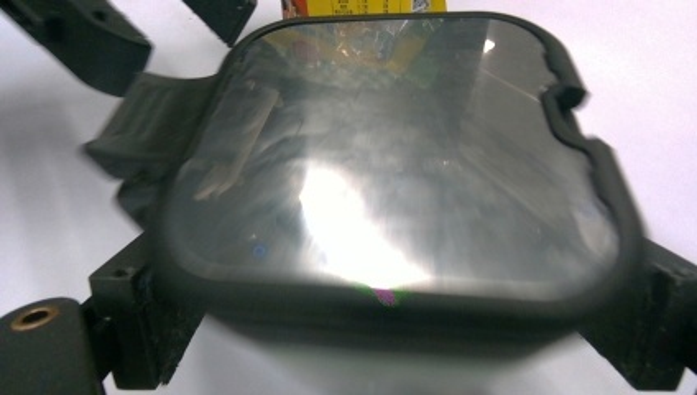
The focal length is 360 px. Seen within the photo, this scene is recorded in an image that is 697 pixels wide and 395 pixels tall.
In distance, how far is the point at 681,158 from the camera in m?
0.161

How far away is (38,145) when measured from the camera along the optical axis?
20.4 cm

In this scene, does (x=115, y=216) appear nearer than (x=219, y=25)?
No

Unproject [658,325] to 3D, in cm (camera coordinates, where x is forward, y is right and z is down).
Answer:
(5.1, 4.5, 1.8)

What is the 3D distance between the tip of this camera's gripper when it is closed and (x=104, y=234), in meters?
0.134

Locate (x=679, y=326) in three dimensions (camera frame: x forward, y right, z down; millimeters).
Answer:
(51, 47, 18)

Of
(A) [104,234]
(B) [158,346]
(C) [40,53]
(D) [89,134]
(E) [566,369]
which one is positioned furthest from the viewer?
(C) [40,53]

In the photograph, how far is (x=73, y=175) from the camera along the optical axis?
0.620 feet

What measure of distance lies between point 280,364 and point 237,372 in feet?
0.051

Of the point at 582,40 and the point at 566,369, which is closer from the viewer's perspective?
the point at 566,369

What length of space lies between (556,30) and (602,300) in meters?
0.238

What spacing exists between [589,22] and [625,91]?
0.223 feet

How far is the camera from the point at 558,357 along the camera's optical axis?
0.120 metres

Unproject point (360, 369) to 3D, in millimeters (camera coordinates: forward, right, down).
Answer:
(123, 4, 60)

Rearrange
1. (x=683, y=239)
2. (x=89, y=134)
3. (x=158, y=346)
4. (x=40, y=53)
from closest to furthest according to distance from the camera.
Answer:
(x=158, y=346) < (x=683, y=239) < (x=89, y=134) < (x=40, y=53)

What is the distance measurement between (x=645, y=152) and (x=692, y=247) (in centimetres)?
5.0

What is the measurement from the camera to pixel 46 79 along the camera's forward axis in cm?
24.0

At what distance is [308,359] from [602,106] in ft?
0.622

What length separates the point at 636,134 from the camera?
0.172m

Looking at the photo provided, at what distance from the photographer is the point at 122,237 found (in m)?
0.164

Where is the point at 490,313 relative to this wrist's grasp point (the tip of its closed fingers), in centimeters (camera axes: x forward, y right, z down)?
(-6.6, 1.0, 0.8)

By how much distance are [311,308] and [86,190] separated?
0.617ft

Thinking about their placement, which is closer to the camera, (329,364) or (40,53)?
(329,364)

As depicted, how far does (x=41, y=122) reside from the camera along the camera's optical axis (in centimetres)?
21.5

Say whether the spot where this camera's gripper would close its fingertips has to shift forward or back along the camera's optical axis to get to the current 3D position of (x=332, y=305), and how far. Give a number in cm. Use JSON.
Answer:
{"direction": "back", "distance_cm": 6.5}

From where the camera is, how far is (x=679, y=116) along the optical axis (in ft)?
0.579

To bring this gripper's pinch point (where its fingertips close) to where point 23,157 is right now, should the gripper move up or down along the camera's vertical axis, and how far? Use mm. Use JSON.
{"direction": "up", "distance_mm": 29}
